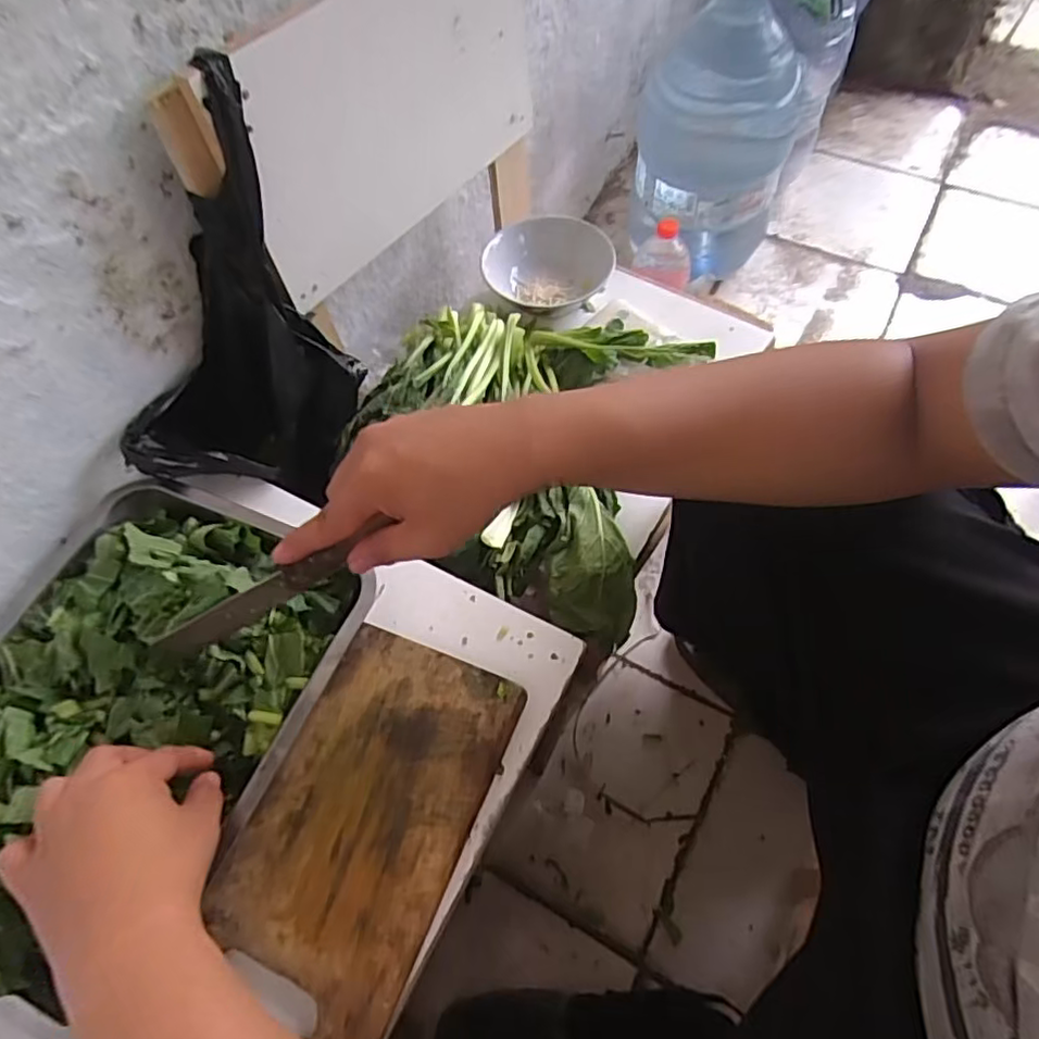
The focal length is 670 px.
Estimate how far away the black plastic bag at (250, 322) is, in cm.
56.6
